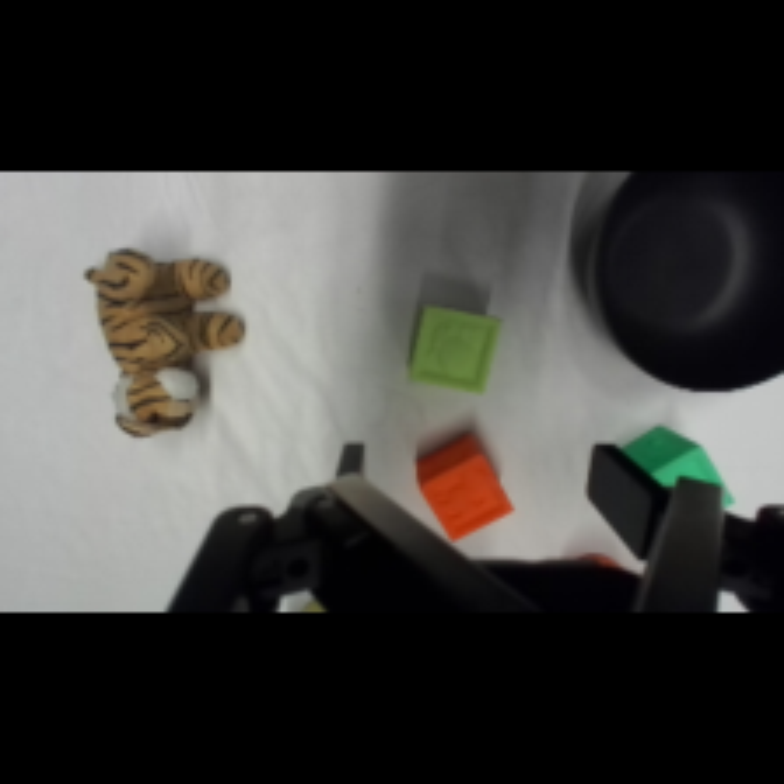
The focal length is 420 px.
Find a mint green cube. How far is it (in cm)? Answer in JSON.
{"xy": [453, 348], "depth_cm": 30.2}
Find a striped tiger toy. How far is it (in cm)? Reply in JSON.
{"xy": [152, 330], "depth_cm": 28.3}
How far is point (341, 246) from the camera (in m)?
0.336
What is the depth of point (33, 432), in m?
0.367
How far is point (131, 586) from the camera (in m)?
0.399
